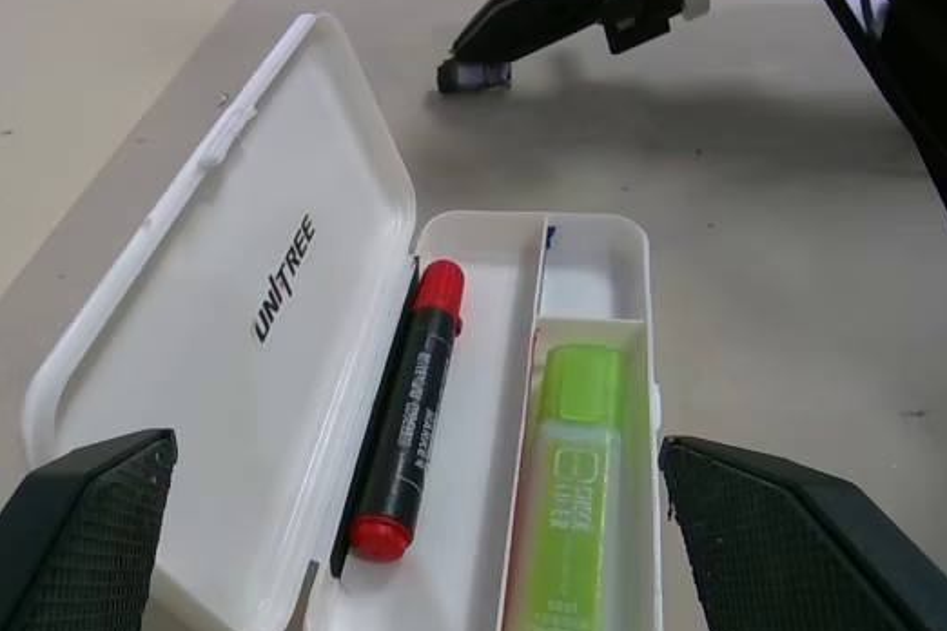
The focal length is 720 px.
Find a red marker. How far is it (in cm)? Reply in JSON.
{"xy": [380, 532], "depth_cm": 18.8}
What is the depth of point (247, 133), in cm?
18.9
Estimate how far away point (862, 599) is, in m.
0.063
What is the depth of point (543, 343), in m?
0.241
